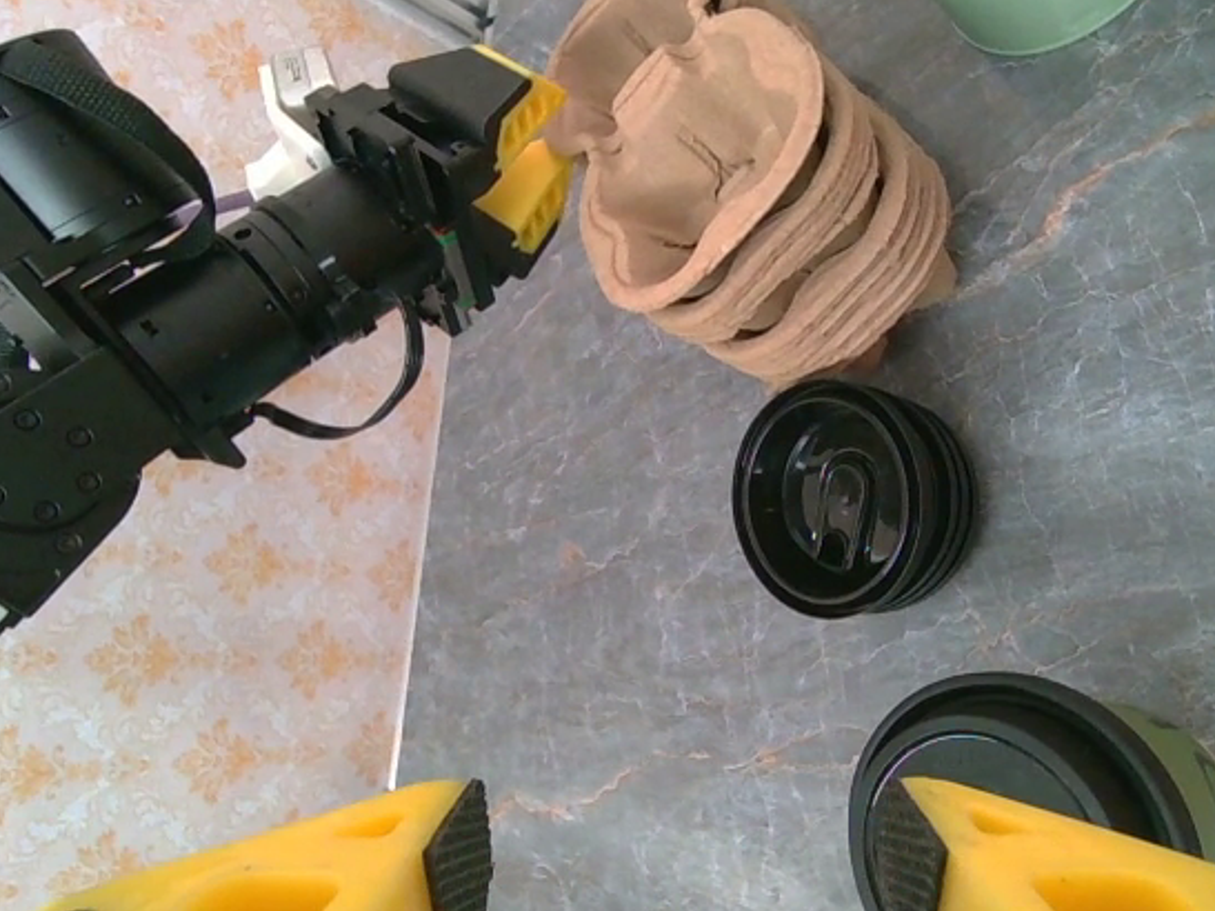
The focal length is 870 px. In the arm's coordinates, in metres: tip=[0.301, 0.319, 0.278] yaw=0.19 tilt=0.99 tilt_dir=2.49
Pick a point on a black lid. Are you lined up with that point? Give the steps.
Black lid: pixel (845, 521)
Spot straight below the gripper: (1160, 743)
Offset right in the image ~ -0.121 m
Offset up in the image ~ 0.076 m
Image right, in the arm's axes = (cos(yaw), sin(yaw)) = (cos(0.19), sin(0.19)) = (0.982, 0.189)
Image up, in the arm's axes = (-sin(yaw), cos(yaw)) = (-0.189, 0.982)
Move = offset right * image right + offset up * image up = -0.121 * (0.982, 0.189) + 0.076 * (-0.189, 0.982) = (-0.133, 0.052) m
New position = tip + move = (0.301, 0.319) + (-0.133, 0.052) = (0.168, 0.371) m
Distance to move = sqrt((-0.133)**2 + 0.052**2) = 0.143 m
Lined up (within 0.02 m)? 0.143 >= 0.02, so no
